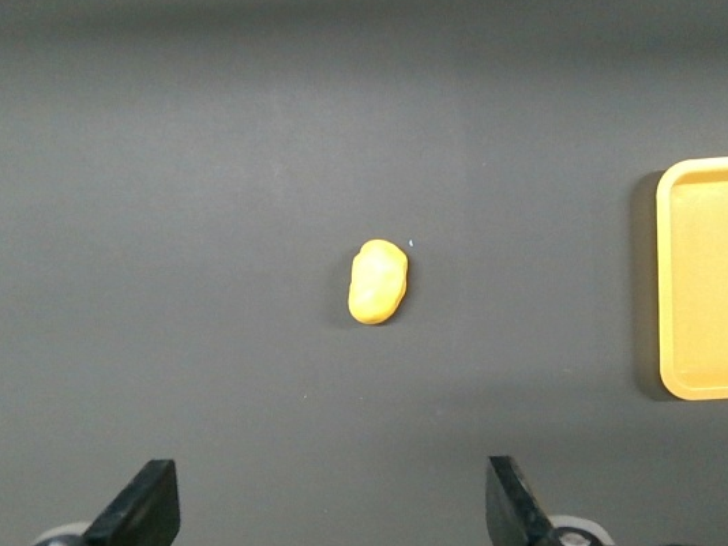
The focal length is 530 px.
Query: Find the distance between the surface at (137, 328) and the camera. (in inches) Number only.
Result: 25.0
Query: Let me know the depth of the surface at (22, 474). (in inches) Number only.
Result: 25.8
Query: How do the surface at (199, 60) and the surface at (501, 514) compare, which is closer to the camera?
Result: surface at (501, 514)
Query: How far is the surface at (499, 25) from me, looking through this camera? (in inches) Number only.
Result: 23.4
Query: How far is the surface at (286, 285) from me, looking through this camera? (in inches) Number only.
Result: 24.5
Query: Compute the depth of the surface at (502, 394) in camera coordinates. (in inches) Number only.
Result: 24.2
